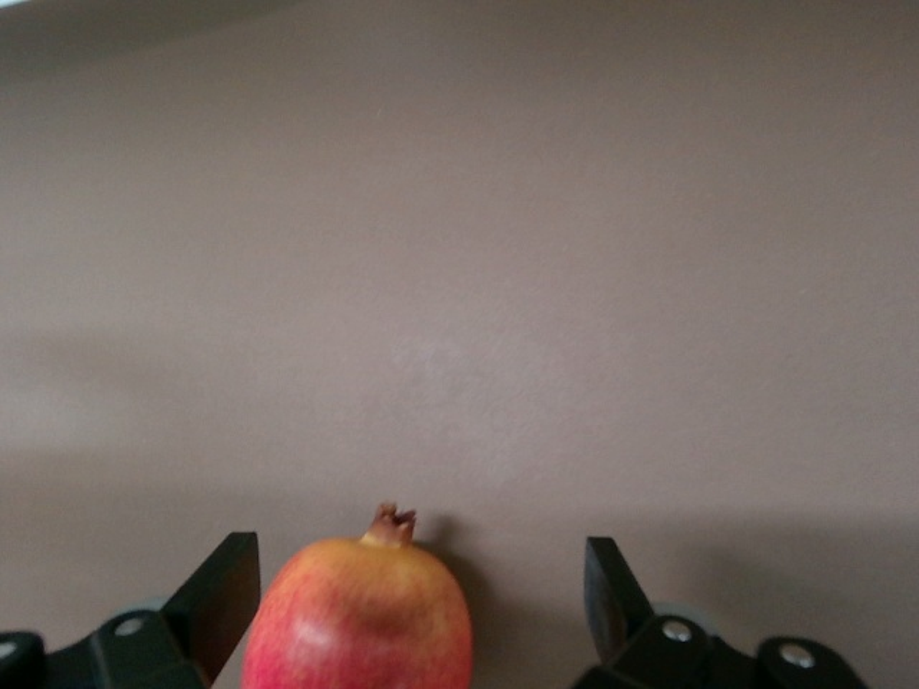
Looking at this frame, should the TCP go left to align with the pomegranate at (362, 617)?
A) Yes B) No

A) Yes

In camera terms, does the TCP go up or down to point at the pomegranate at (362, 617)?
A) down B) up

A) down

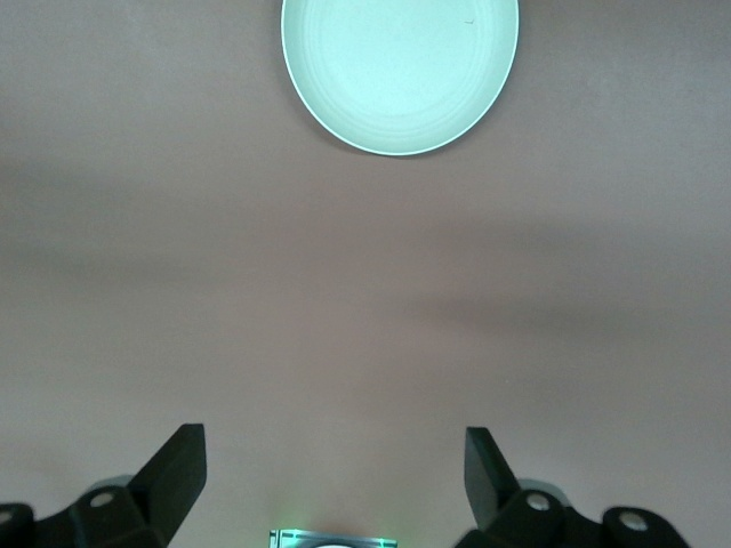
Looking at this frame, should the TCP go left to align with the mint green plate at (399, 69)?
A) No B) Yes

A) No

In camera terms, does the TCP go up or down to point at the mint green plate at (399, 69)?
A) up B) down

A) up

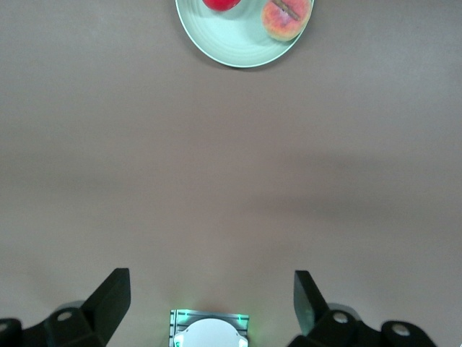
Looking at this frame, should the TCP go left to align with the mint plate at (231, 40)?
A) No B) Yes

A) No

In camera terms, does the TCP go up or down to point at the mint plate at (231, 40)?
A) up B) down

A) up

